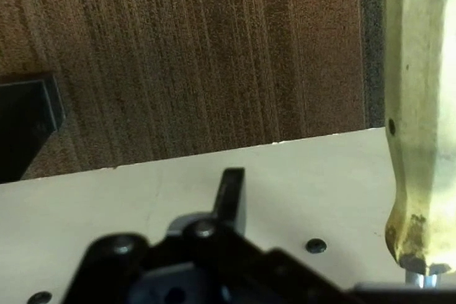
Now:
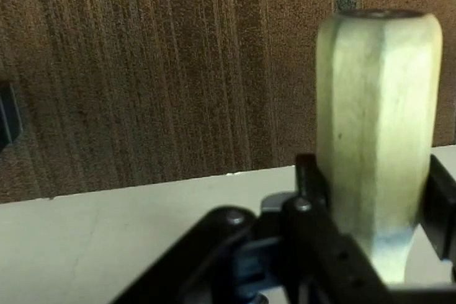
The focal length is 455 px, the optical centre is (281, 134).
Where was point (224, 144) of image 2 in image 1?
[255, 127]
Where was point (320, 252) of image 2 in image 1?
on the gripper
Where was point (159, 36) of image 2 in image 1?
[190, 23]
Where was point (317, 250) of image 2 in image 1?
on the gripper
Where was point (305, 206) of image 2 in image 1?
on the gripper
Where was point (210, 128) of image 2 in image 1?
[241, 112]
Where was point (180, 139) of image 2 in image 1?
[213, 123]
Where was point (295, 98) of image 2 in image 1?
[322, 80]
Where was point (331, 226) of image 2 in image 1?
on the gripper
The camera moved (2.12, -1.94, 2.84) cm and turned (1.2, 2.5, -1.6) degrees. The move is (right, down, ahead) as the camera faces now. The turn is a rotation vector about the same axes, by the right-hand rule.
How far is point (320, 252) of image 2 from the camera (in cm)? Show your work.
In image 1: it moves with the camera, so can't triangulate
Depth ≈ 9.9 cm
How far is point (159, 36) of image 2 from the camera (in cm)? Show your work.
In image 1: (190, 23)
Lens distortion: small
Corrected for the turn = (190, 23) rotated by (-1.2, -2.5, 1.6) degrees = (173, 29)
Shift in x = 173 - 159 = 14 px
Pixels from centre = 173 - 281 = -108 px
Depth = (focal length * move right - pixels from centre * move ahead) / shift = (455 * 2.12 - (-108) * 2.84) / 14 = (964.6 - (-306.72)) / 14 = 1271.32 / 14 = 90.8 cm
